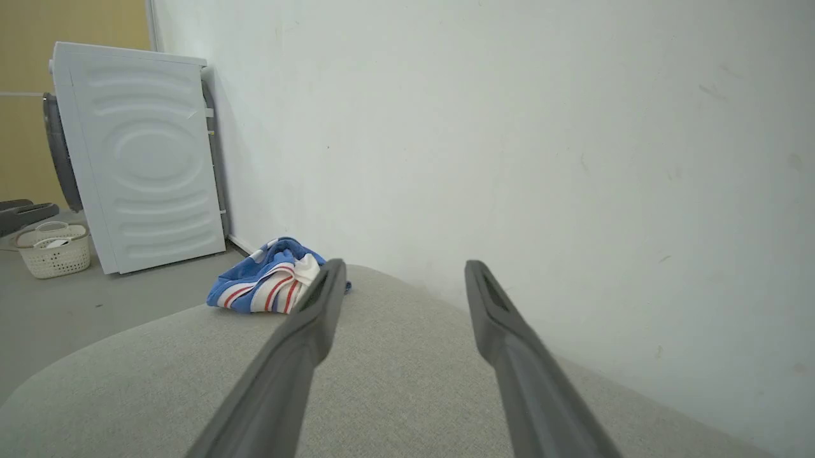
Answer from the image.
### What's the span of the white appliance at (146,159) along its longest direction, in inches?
35.9 inches

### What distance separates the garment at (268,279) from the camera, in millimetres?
429 millimetres

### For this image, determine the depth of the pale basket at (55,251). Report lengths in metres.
1.342 metres

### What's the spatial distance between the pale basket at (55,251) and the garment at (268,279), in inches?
65.1 inches

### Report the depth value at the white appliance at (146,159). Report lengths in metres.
1.296 metres

